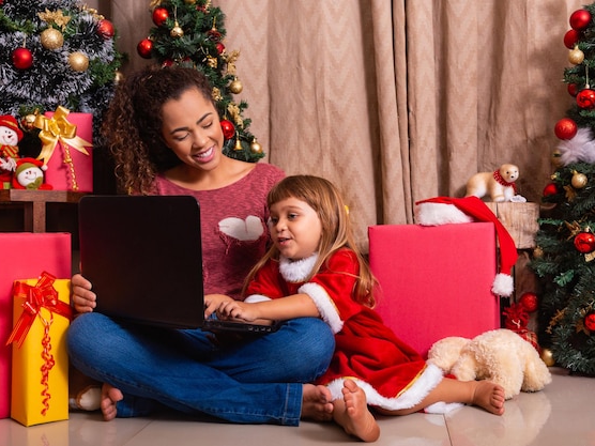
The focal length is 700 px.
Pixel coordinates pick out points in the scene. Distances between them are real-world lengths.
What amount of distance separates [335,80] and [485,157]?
53 cm

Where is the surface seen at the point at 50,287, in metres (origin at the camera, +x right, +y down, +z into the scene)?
(-0.54, 0.14, 1.55)

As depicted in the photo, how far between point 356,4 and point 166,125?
81 cm

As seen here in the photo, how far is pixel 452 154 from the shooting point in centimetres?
217

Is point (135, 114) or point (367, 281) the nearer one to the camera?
point (367, 281)

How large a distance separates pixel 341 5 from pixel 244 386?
1.28m

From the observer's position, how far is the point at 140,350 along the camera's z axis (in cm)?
149

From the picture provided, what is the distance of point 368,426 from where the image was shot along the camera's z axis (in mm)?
1329

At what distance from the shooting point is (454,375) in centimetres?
169

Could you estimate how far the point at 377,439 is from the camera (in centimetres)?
136

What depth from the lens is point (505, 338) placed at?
5.57ft

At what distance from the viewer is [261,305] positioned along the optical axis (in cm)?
151

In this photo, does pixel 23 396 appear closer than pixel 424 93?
Yes

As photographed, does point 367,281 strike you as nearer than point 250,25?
Yes

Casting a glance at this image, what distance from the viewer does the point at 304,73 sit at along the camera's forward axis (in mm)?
2250

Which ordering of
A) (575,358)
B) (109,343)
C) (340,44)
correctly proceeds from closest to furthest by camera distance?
(109,343), (575,358), (340,44)

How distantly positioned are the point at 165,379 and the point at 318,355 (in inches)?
12.8

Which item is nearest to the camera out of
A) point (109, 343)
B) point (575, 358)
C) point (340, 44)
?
point (109, 343)

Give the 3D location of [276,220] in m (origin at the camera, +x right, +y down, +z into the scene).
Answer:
(-0.05, -0.01, 1.66)

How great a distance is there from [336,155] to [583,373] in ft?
3.14

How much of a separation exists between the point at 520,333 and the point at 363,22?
3.56 feet

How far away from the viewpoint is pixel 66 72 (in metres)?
2.01

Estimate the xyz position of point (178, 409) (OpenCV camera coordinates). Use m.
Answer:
(-0.26, 0.40, 1.52)
